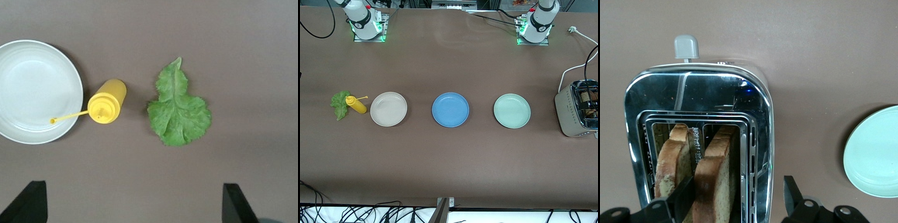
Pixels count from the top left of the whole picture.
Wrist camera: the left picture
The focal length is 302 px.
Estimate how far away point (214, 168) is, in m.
0.609
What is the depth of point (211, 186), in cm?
61.5
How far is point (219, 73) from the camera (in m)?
0.579
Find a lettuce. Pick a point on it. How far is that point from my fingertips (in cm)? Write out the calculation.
Where the fingertips would meet: at (137, 190), depth ~ 16.4 cm
Lettuce: at (178, 106), depth ~ 56.7 cm
Forward = object depth - fingertip depth = 56.7 - 16.4 = 40.3 cm
Right of the fingertips ~ 5.2 cm
Down from the fingertips ~ -1.2 cm
Total distance = sqrt(forward**2 + right**2 + down**2) = sqrt(40.3**2 + 5.2**2 + (-1.2)**2) = 40.7 cm
